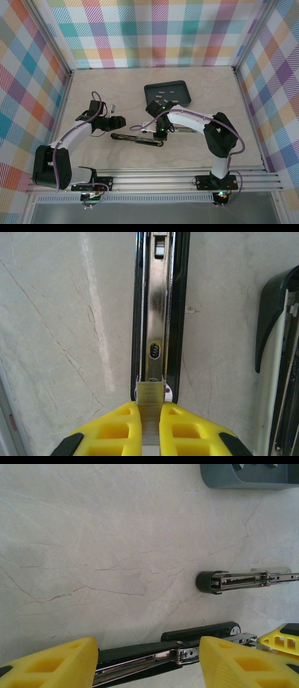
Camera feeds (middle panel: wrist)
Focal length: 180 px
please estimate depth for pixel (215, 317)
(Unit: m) I'd estimate 0.124 m.
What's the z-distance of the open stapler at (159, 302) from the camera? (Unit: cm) Looks like 9.3 cm.
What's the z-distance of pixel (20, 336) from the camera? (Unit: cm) Somewhere near 15.1 cm.
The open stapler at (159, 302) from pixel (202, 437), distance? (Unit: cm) They're about 6.3 cm apart.
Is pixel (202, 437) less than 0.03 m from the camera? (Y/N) N.
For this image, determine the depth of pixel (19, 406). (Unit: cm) About 17.1 cm from the camera.
